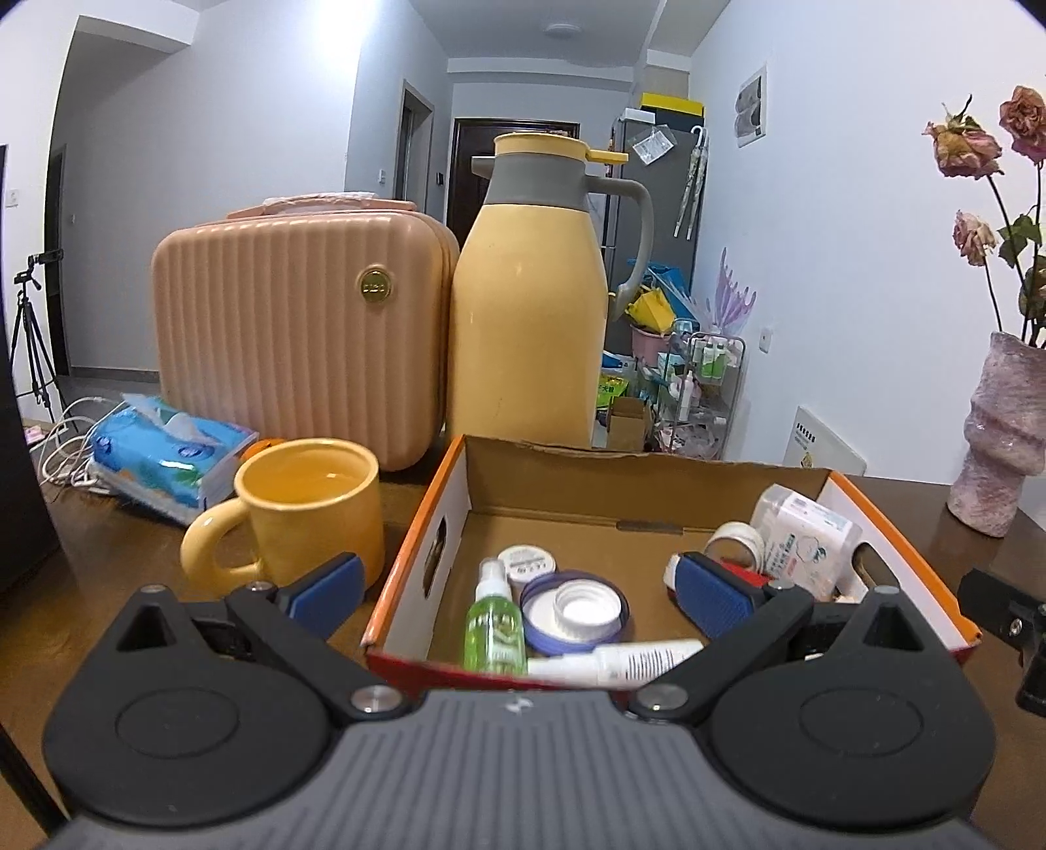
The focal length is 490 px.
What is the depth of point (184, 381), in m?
0.40
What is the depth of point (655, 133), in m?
2.42
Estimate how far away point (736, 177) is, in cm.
195.9
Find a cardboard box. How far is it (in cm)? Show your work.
Position in the image: (629, 423)
Endpoints: (608, 422), (651, 427)
Size in the image = √((651 − 608)² + (427 − 422)²) = 43 px
Physical size ≈ 19.4 cm
Distance = focal length × physical size ÷ size in the image = 490 × 19.4 ÷ 43 = 221.1 cm
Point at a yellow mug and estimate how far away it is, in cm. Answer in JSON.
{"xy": [299, 529], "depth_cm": 25.5}
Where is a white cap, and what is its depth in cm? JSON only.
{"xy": [491, 571], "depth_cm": 29.7}
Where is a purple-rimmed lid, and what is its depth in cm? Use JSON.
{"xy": [542, 633], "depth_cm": 26.9}
